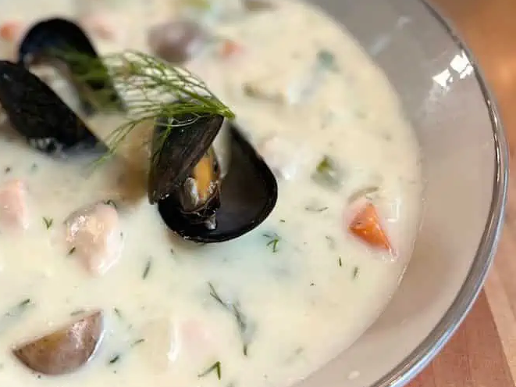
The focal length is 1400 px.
grip width for the dill sprig:
0.031 meters.
distance camera to the dill sprig:
0.438 meters.
